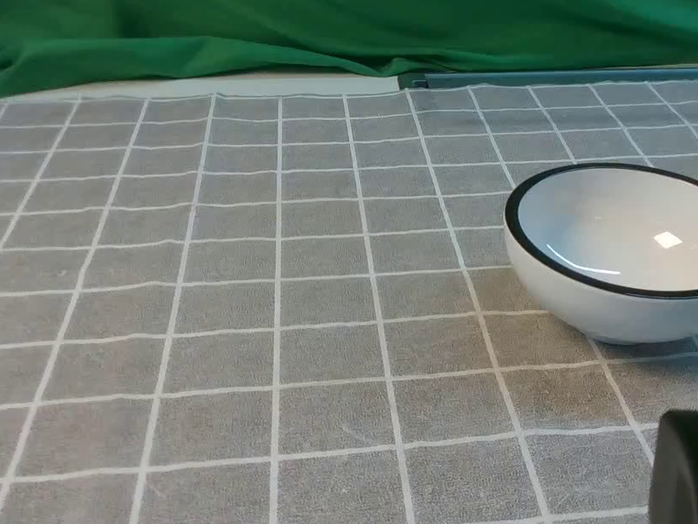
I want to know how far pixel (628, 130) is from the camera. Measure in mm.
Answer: Roughly 535 millimetres.
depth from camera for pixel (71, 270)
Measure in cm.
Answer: I'd say 40.7 centimetres.
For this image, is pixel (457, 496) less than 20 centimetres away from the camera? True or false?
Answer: False.
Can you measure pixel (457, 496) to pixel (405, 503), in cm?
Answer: About 1.9 centimetres, straight-line.
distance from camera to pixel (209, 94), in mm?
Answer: It's about 597 millimetres away.
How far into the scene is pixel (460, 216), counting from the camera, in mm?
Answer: I'd estimate 444 millimetres.
